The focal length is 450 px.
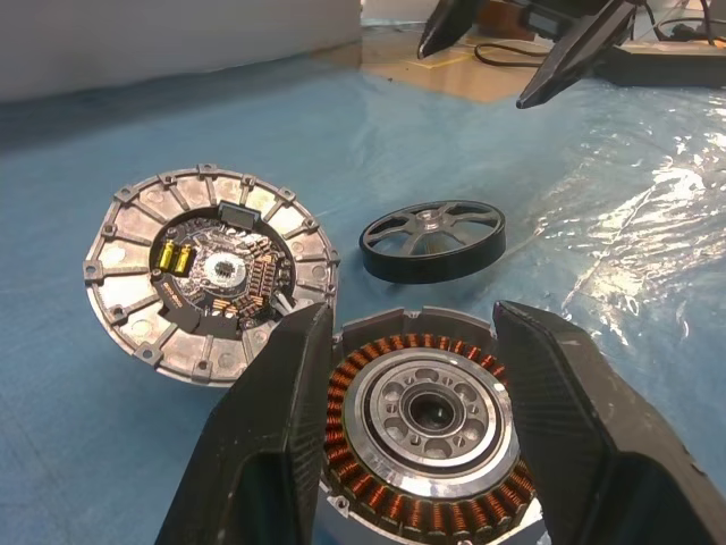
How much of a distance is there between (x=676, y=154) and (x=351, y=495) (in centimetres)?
47.8

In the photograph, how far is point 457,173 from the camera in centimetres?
38.1

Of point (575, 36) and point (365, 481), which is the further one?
point (575, 36)

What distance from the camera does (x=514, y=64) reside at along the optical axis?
75.6 cm

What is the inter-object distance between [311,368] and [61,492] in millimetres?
136

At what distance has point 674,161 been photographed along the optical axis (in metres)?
0.422

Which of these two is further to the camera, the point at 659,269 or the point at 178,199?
the point at 659,269

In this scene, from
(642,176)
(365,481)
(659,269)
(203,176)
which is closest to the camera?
(365,481)

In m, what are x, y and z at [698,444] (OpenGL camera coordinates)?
(0.132, -0.067, -0.174)

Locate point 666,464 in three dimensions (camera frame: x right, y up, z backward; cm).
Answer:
(4.1, -2.6, -5.9)

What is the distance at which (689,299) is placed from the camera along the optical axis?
25.0cm

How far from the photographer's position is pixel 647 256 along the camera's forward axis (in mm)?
284

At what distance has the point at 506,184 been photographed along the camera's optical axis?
366 millimetres

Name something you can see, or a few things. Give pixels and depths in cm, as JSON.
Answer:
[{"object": "housing", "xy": [424, 413], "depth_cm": 15.0}]

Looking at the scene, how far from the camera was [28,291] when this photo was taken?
0.240 meters

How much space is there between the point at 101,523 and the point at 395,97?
0.546 m

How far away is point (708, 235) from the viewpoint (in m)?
0.308

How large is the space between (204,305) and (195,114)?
15.99 inches
